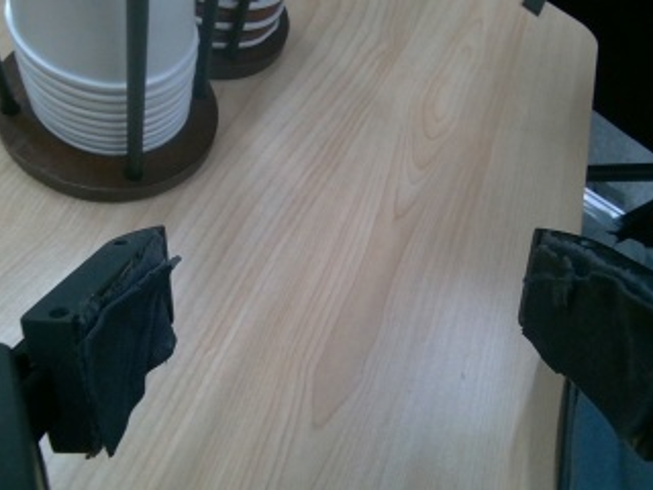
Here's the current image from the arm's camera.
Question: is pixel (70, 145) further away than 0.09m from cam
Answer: yes

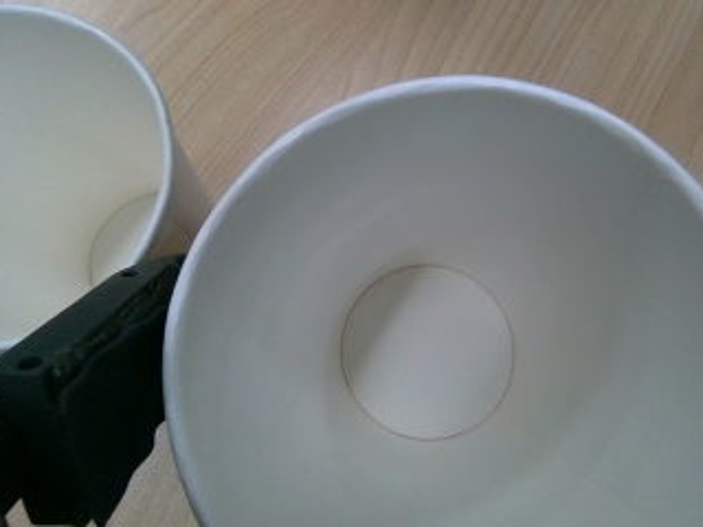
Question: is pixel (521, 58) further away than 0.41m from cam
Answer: no

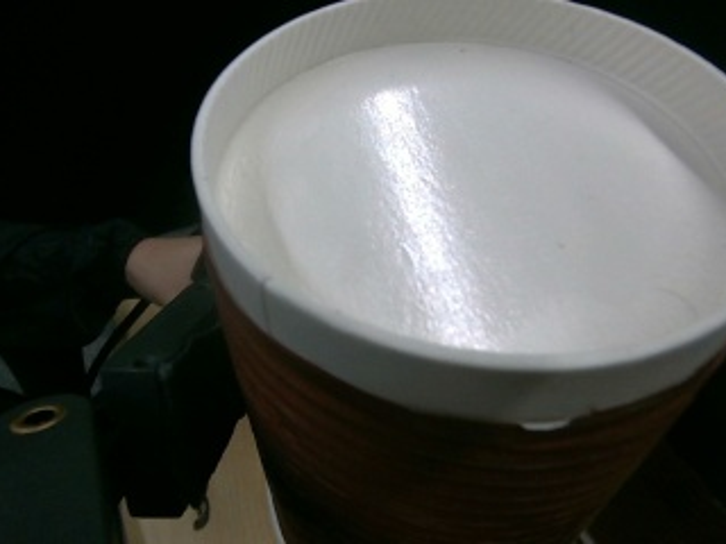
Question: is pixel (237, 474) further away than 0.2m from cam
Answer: yes

